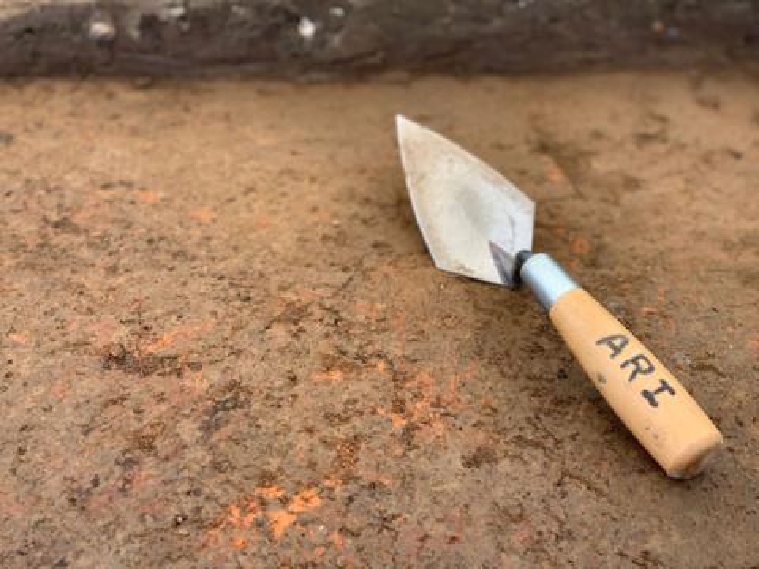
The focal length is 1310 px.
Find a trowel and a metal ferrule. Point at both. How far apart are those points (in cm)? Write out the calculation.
Trowel: at (508, 258), depth ≈ 67.3 cm
Metal ferrule: at (546, 278), depth ≈ 62.9 cm
Difference in the image plane ≈ 1.8 cm
Depth difference = 67.3 − 62.9 = 4.4 cm
Distance = √(difference in the image plane² + depth difference²) = √(1.8² + 4.4²) = 4.8 cm
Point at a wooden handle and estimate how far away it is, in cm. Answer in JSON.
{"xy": [636, 386], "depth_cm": 57.4}
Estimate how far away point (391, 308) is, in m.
0.647
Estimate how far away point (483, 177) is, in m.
0.716
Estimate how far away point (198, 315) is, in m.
0.635
